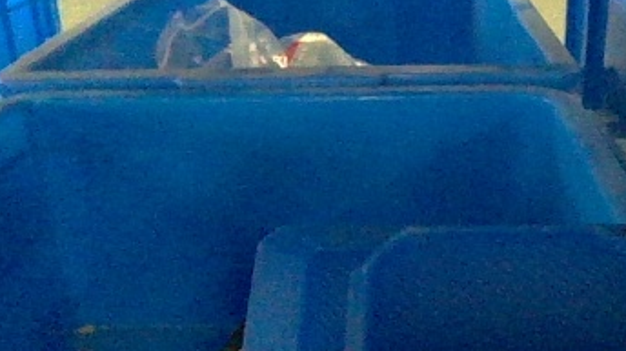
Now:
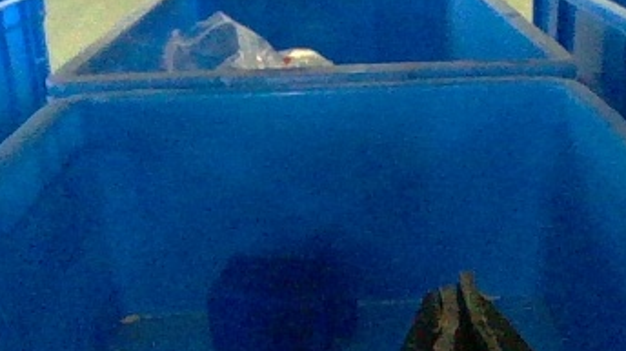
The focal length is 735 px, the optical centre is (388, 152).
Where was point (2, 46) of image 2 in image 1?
[6, 25]
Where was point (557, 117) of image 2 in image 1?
[546, 135]
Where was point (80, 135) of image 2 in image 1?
[24, 139]
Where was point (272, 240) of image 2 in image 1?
[231, 256]
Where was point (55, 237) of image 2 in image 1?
out of view
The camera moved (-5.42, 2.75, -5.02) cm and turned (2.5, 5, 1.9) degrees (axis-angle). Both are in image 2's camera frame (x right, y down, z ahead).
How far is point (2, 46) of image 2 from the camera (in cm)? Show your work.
Match in image 1: (6, 25)
Lens distortion: small
Corrected for the turn = (6, 25) rotated by (-2.5, -5, -1.9) degrees = (-80, 66)
Parallax in x = -80 - 2 = -82 px
Pixels from centre = -80 - 388 = -468 px
Depth = (focal length * move right - pixels from centre * move ahead) / parallax = (735 * (-5.42) - (-468) * (-5.02)) / (-82) = (-3983.7 - 2349.36) / (-82) = -6333.06 / (-82) = 77.2 cm
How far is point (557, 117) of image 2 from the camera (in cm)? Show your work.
Match in image 1: (546, 135)
Lens distortion: small
Corrected for the turn = (546, 135) rotated by (-2.5, -5, -1.9) degrees = (480, 163)
Parallax in x = 480 - 557 = -77 px
Pixels from centre = 480 - 388 = 92 px
Depth = (focal length * move right - pixels from centre * move ahead) / parallax = (735 * (-5.42) - 92 * (-5.02)) / (-77) = (-3983.7 - (-461.84)) / (-77) = -3521.86 / (-77) = 45.7 cm
